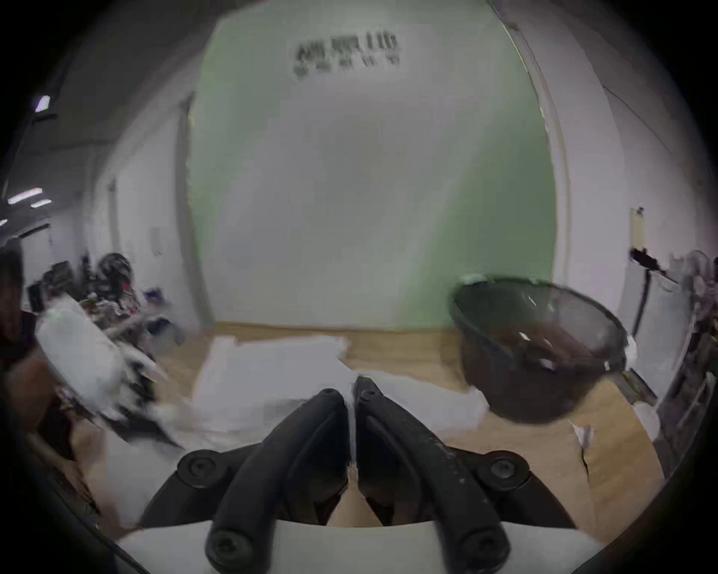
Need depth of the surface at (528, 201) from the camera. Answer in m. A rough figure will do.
Around 0.41 m.
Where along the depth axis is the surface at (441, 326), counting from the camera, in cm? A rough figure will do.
55 cm or so.
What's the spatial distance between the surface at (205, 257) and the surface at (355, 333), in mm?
Around 570 mm.
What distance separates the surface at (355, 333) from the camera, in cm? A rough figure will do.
Estimated at 59 cm.
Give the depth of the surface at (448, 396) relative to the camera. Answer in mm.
About 337 mm from the camera.
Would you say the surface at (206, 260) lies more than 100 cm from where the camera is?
no
